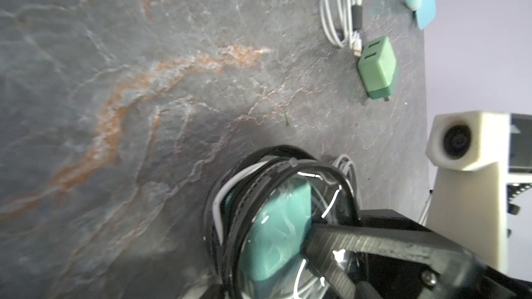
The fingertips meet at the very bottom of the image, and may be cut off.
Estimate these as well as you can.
Along the tool's pointing axis, how far past the tip is the green adapter seen at (377,65)? [mm]
=> Still 178 mm.
so is the green adapter seen at (377,65) left of the tool tip or what
=> no
Measure how far the green adapter seen at (377,65) sits above or below the gripper's centerline in the wrist view. [mm]
=> Around 83 mm up, I think.
